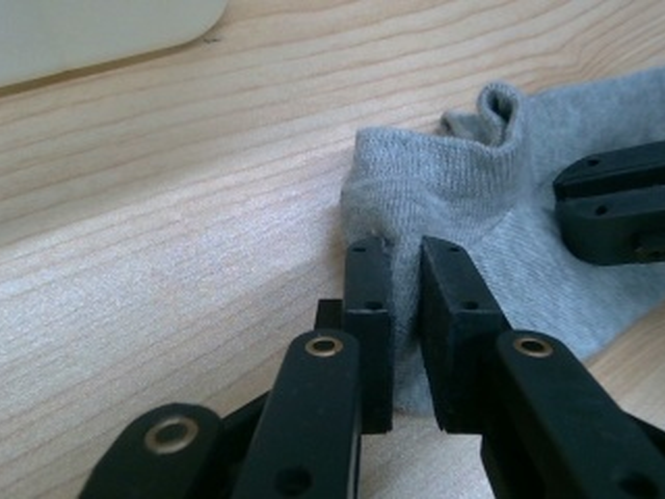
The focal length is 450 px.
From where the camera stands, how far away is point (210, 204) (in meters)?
0.121

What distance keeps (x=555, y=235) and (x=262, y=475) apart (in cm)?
9.5

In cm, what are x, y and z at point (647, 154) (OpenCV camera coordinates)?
(7.6, -2.3, 10.4)

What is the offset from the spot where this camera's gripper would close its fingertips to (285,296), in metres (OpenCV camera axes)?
(-0.028, 0.004, 0.001)

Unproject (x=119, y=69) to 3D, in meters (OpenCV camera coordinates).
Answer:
(-0.061, -0.052, 0.133)

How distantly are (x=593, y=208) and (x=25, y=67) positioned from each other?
14.2cm

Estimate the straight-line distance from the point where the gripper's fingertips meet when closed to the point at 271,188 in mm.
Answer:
43

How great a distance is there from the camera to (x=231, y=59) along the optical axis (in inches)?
5.61

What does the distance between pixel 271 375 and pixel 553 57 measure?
164mm

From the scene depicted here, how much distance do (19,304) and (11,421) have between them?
0.024 m

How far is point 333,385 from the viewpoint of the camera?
0.061 metres

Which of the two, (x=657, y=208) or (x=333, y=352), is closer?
(x=333, y=352)

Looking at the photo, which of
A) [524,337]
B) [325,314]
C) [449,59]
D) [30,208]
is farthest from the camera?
[449,59]

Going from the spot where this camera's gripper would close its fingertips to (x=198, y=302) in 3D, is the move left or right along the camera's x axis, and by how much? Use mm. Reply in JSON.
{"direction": "left", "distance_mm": 48}

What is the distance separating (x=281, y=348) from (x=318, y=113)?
74 millimetres

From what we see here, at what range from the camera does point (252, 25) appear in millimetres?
150

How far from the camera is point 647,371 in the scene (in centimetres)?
12.4

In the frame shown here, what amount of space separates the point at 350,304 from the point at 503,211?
5.6 cm

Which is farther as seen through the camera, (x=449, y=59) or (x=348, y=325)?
(x=449, y=59)

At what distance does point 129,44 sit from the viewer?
0.416ft

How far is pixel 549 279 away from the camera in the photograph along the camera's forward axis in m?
0.106

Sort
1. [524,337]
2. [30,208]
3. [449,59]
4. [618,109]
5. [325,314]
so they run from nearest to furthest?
[524,337] < [325,314] < [30,208] < [618,109] < [449,59]

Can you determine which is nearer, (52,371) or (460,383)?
(460,383)

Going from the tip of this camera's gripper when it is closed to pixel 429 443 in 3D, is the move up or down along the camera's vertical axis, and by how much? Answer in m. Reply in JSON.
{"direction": "down", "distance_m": 0.038}

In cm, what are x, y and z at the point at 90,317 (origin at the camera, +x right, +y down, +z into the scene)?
(-5.4, 1.5, 10.3)

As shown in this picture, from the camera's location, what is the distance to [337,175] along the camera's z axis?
0.433 ft

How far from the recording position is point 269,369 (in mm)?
106
